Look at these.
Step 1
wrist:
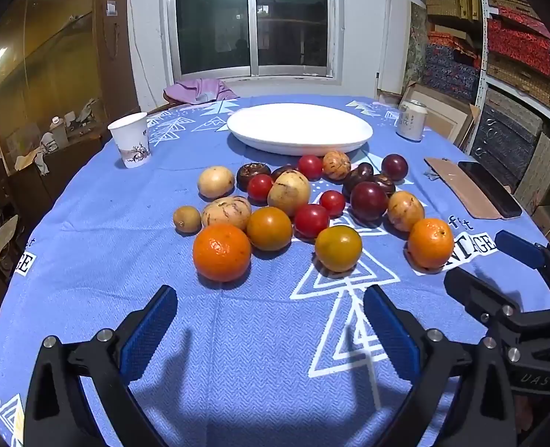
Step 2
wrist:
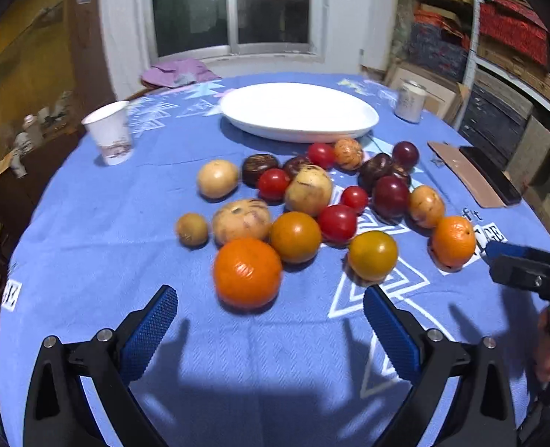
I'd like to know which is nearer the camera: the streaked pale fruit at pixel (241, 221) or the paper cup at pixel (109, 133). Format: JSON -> {"result": "streaked pale fruit"}
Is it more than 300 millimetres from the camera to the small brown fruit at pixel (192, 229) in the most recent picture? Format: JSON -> {"result": false}
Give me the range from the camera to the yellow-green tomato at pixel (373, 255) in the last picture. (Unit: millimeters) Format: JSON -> {"result_mm": 144}
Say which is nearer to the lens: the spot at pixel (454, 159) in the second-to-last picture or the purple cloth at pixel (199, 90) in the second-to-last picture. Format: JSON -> {"result": "spot at pixel (454, 159) in the second-to-last picture"}
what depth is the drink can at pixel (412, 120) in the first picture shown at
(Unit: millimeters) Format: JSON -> {"result_mm": 393}
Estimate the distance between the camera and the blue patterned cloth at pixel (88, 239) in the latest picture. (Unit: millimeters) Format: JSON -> {"result_mm": 178}
